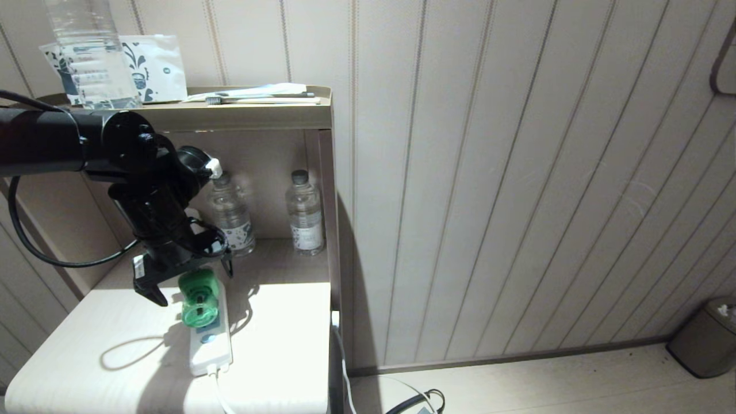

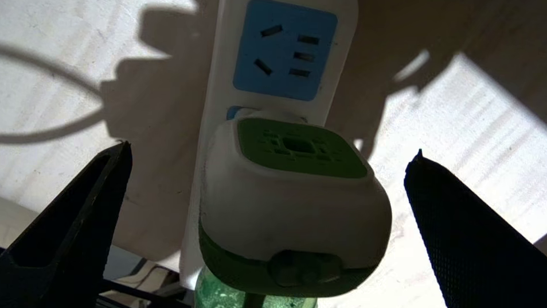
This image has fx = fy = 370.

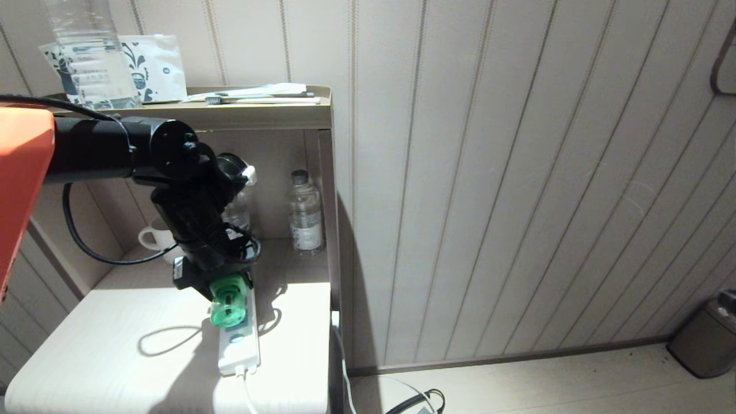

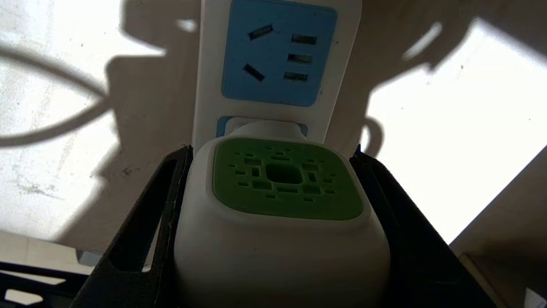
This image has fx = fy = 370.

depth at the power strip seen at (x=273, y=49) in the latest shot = 0.114 m
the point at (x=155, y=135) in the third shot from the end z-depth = 0.201 m
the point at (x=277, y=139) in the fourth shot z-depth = 0.101 m
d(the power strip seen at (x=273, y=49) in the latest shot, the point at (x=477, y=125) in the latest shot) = 0.136 m
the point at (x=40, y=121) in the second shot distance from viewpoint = 0.190 m
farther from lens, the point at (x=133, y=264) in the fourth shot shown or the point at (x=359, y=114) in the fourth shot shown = the point at (x=359, y=114) in the fourth shot shown
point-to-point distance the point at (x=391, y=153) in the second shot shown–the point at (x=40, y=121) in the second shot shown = 0.194 m
